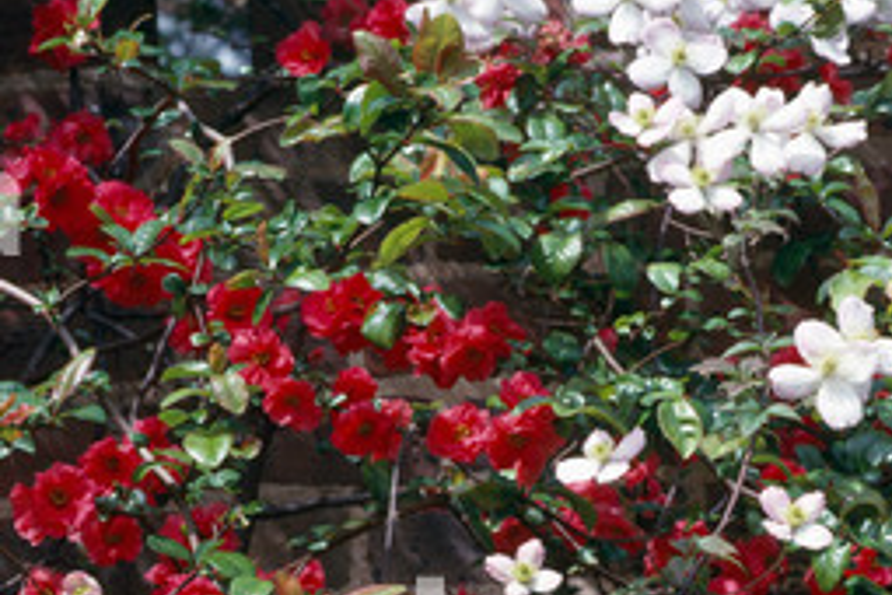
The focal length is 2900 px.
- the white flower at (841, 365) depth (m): 1.63
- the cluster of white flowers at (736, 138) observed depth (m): 1.70
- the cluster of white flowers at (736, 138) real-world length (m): 0.15
